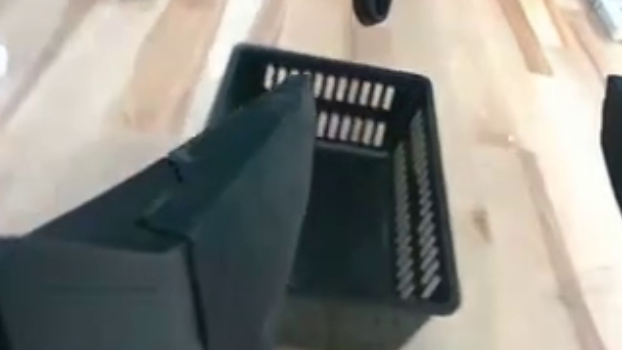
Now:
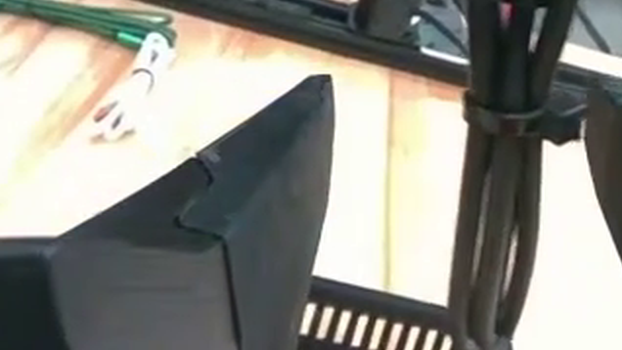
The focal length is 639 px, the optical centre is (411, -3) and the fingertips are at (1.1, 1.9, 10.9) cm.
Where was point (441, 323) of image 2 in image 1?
[385, 79]
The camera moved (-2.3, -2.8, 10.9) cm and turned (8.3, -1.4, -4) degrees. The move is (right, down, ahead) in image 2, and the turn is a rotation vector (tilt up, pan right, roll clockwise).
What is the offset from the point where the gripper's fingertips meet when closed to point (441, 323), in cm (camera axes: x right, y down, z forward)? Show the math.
Same point in image 1: (385, 79)
Lens distortion: small
Without the rotation = (385, 79) rotated by (-8.3, 1.4, 4) degrees = (391, 174)
Parallax in y = 174 - 323 = -149 px
Pixels from centre = 174 - (-3) = 177 px
Depth = (focal length * move down - pixels from centre * move ahead) / parallax = (639 * (-2.8) - 177 * 10.9) / (-149) = (-1789.2 - 1929.3) / (-149) = -3718.5 / (-149) = 25.0 cm
Right of the camera = (x - centre x) * depth / focal length = (441 - 411) * 25.0 / 639 = 1.2 cm
Down from the camera = (y - centre y) * depth / focal length = (323 - (-3)) * 25.0 / 639 = 12.8 cm
Offset = (right, down, depth) - fingertips = (1.2, 12.8, 25.0) - (1.1, 1.9, 10.9) = (0.1, 10.9, 14.1) cm
Is that point where the fingertips would close? no
